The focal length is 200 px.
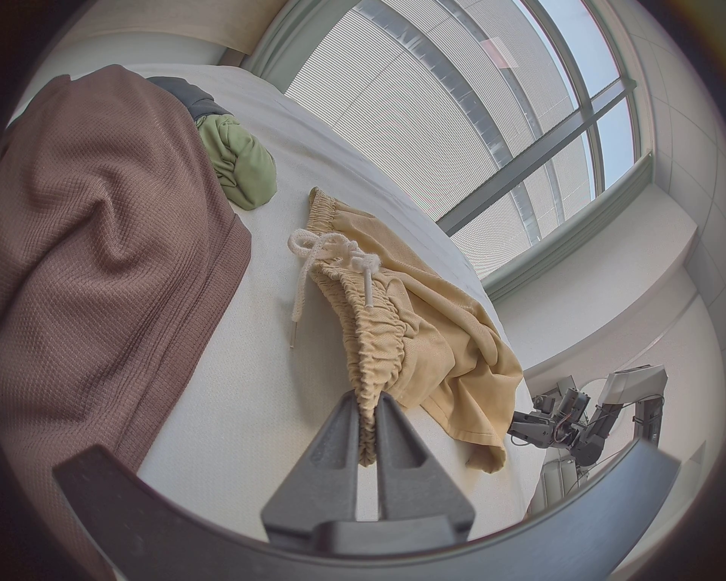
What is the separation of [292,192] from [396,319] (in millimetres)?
232

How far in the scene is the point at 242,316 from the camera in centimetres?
12.3

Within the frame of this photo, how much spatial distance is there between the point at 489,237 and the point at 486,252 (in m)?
0.15

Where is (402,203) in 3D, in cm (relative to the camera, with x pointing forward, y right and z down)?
(77.9, 17.2, -37.2)

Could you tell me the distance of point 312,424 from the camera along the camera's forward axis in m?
0.11

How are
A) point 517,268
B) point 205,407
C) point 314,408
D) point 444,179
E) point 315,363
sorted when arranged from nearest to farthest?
point 205,407, point 314,408, point 315,363, point 444,179, point 517,268

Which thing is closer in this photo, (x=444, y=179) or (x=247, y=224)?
(x=247, y=224)

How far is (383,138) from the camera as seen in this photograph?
37.52 inches

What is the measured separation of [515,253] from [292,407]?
2080 millimetres

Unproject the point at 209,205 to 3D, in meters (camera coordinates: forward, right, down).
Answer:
(0.130, -0.128, -0.071)

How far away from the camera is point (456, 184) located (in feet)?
3.84

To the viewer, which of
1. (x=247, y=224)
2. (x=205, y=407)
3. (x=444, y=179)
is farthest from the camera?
(x=444, y=179)

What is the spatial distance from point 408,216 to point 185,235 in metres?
0.69

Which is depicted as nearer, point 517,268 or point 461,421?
point 461,421

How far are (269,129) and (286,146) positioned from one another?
0.184 feet

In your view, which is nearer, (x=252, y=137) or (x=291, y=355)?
(x=291, y=355)

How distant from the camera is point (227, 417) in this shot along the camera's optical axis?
8.4 centimetres

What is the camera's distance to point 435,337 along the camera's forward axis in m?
0.13

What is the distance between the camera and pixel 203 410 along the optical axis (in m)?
0.08

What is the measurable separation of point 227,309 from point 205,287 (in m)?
0.02

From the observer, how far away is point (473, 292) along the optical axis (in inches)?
30.43

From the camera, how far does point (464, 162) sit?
1.04 metres

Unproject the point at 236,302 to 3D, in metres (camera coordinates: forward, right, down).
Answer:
(0.125, -0.090, 0.008)
